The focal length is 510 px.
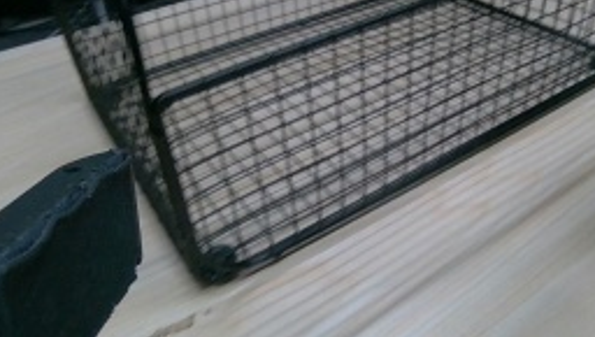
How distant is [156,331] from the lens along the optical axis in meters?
0.222

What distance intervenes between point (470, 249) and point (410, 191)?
0.048 meters

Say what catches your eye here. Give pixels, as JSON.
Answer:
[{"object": "basket", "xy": [361, 75]}]

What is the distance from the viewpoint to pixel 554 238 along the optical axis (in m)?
0.236

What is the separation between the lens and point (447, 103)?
1.070ft

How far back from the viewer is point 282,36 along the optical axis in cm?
42.0

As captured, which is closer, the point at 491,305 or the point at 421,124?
the point at 491,305

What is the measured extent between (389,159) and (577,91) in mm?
143

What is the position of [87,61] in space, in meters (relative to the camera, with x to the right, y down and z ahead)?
(-0.129, -0.066, 0.315)

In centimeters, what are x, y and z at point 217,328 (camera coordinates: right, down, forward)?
(-3.3, 6.7, 22.0)

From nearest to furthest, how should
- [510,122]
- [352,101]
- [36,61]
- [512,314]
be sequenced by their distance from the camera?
1. [512,314]
2. [510,122]
3. [352,101]
4. [36,61]

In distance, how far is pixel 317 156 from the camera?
29.5cm

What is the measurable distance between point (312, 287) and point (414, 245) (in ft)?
0.175

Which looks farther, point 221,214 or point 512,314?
point 221,214

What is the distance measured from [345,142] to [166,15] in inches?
10.28

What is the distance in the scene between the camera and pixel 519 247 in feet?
0.770

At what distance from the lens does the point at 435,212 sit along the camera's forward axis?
0.257 meters

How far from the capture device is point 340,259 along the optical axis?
9.48 inches
